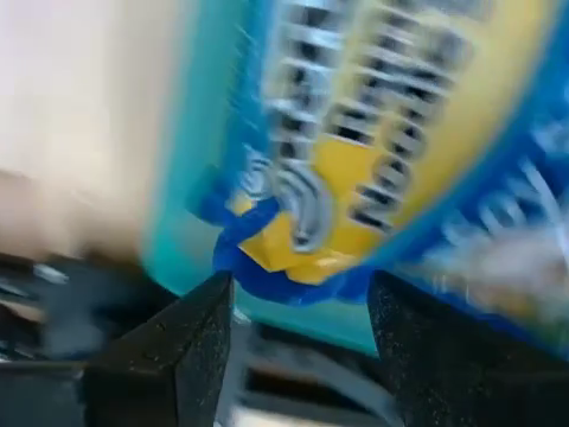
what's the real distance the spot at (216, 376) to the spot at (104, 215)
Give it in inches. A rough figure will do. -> 6
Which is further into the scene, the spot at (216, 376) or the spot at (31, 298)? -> spot at (31, 298)
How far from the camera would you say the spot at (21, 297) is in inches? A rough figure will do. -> 9
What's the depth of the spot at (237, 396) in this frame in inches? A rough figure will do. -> 10
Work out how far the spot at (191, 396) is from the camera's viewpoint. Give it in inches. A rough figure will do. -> 3
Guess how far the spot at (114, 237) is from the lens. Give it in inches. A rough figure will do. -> 9
